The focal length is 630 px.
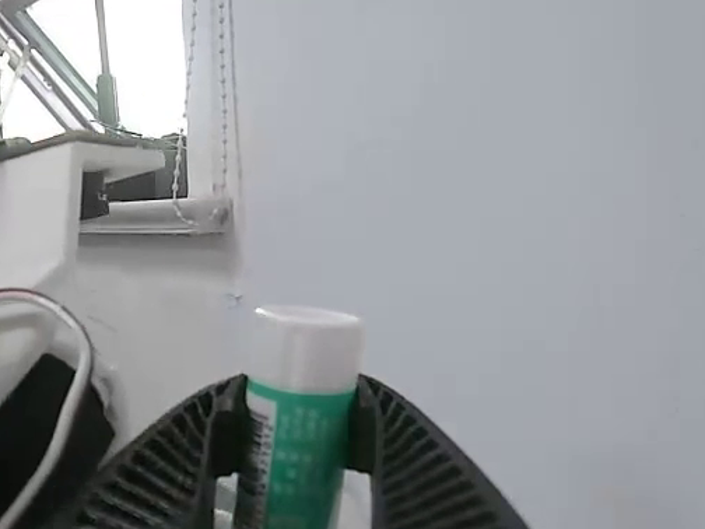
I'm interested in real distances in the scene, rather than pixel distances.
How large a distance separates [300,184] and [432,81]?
14.0 centimetres

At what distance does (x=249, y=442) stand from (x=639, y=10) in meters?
0.325

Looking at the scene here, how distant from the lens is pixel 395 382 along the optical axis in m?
0.462

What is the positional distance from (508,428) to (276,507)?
1.051 feet

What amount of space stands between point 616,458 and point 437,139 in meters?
0.223

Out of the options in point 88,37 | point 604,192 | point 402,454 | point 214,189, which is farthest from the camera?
point 88,37

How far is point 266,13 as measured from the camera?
0.522 m

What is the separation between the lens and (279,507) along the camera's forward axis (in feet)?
0.381

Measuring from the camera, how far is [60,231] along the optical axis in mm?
150

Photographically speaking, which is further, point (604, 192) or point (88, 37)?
point (88, 37)

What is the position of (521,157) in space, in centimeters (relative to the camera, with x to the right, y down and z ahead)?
(10.2, -6.5, 38.5)

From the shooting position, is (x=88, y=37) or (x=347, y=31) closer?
(x=347, y=31)

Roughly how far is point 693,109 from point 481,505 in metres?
0.302

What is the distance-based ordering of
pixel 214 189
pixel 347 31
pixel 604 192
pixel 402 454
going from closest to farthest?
pixel 402 454 → pixel 604 192 → pixel 347 31 → pixel 214 189

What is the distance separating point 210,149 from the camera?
1.878ft

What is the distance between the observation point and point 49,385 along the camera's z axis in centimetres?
13.4

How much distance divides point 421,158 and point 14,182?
306mm

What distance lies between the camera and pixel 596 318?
0.365 metres

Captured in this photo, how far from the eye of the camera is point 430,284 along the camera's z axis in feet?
1.424

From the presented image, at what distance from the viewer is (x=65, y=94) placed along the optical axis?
135.1cm

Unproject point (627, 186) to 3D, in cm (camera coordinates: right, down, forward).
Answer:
(14.9, -4.2, 34.7)

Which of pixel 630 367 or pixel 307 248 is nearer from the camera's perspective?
pixel 630 367

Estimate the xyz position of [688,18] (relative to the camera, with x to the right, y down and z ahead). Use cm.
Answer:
(17.0, -12.4, 32.3)
